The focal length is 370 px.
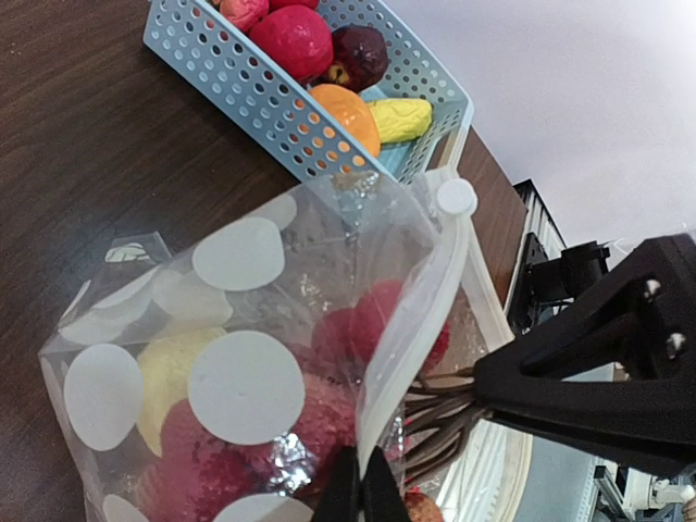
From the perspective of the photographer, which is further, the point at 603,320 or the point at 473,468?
the point at 473,468

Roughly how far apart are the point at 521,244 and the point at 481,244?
0.413 feet

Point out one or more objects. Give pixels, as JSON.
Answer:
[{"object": "bag", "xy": [175, 375]}]

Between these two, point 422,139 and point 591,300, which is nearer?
point 591,300

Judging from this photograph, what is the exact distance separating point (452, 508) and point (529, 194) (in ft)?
1.80

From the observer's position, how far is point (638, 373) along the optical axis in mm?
101

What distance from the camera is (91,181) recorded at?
0.647 ft

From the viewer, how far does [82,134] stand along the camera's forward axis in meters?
0.20

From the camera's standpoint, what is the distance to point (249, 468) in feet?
0.27

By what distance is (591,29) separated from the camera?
1.249ft

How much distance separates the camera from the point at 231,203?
0.26 metres

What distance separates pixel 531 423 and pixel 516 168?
626 millimetres

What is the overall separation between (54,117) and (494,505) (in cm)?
57.9

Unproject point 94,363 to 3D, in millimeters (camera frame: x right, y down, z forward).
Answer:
(-94, 33, 105)

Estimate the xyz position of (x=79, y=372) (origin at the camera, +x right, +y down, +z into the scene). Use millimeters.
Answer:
(-101, 37, 104)

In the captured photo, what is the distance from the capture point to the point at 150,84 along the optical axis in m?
0.23

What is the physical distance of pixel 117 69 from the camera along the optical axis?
8.57 inches

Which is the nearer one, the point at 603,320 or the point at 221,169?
the point at 603,320
